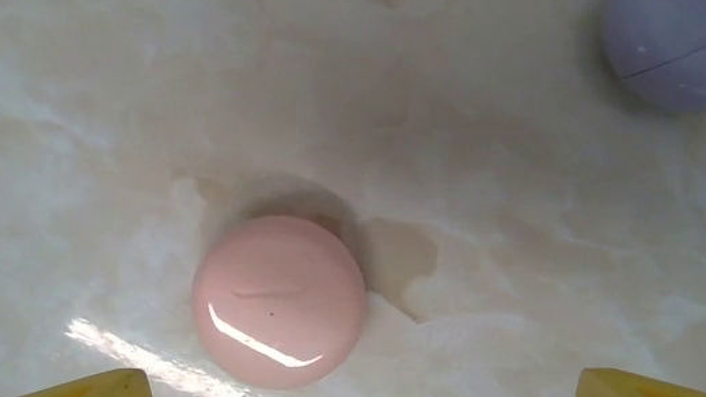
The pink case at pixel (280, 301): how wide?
Close to 48 mm.
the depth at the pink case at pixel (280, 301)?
Approximately 148 mm.
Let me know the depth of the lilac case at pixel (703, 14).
Looks like 136 mm.
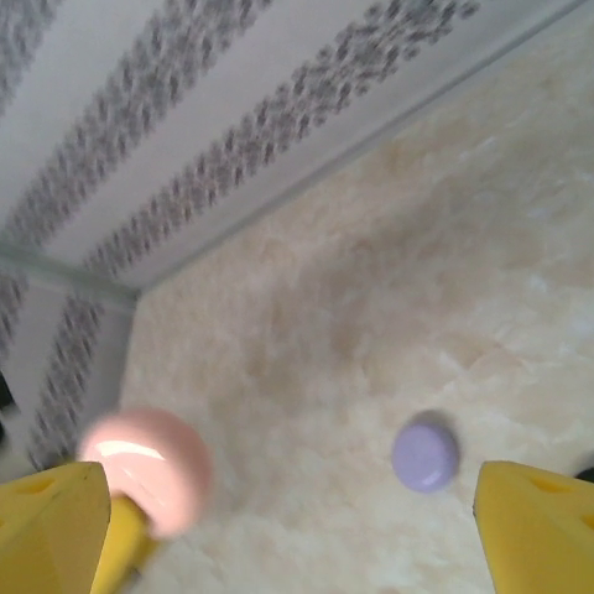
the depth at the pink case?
Approximately 160 mm.
